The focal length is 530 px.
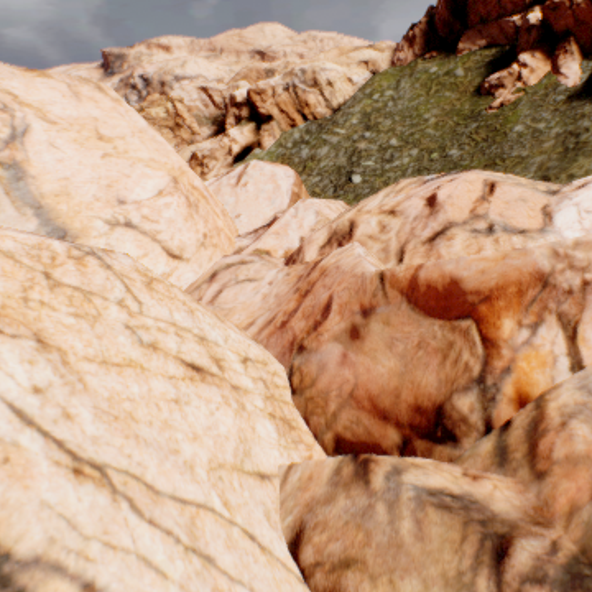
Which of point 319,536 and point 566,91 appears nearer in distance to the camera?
point 319,536

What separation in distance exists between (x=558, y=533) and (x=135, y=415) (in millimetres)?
4744

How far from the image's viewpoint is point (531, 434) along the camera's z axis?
6739 millimetres

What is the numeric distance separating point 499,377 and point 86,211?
1124 cm

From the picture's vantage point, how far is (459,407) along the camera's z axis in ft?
24.5

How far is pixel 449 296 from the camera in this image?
8.03 meters

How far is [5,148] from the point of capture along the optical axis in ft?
45.0

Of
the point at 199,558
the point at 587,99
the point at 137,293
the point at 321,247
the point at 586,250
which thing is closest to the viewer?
the point at 199,558

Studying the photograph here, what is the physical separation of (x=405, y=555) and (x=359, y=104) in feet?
168

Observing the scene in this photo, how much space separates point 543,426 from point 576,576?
197 centimetres

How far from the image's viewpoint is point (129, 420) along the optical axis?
6.40 meters

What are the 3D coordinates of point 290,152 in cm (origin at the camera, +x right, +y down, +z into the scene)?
(-49, -1459, 5158)

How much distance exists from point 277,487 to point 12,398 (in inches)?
140

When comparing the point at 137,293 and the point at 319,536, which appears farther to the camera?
the point at 137,293

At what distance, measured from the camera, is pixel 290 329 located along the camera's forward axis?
1078cm

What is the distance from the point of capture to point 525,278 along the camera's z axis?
24.1 ft

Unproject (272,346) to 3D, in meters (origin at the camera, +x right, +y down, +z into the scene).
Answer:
(-0.42, 0.92, 10.84)

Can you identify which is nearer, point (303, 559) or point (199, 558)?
point (199, 558)

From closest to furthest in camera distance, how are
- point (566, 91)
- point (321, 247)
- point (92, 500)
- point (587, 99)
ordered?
point (92, 500), point (321, 247), point (587, 99), point (566, 91)

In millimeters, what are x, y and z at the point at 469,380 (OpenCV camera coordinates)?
(2464, 1153, 7443)

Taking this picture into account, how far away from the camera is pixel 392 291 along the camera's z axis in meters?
9.03

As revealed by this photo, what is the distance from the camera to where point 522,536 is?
18.1ft

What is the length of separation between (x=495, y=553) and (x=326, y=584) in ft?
6.07
